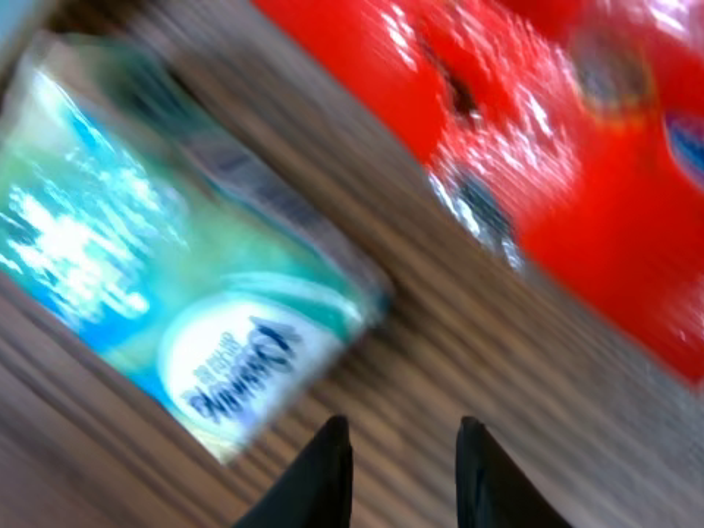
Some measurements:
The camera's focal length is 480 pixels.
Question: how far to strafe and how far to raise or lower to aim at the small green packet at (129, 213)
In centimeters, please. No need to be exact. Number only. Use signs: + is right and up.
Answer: -5, 5

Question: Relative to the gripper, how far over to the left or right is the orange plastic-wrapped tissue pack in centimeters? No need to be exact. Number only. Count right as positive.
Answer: 3

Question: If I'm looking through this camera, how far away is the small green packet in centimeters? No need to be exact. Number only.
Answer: 8

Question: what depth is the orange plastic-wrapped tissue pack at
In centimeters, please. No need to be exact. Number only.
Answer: 6

